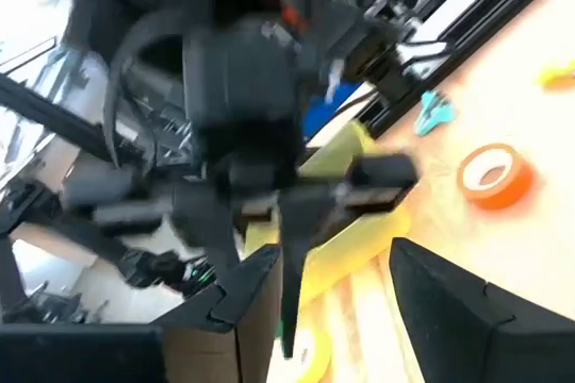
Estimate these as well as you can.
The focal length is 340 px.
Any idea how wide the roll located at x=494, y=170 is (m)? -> Roughly 0.057 metres.
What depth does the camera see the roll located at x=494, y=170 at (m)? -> The camera is 0.316 metres from the roll located at x=494, y=170.
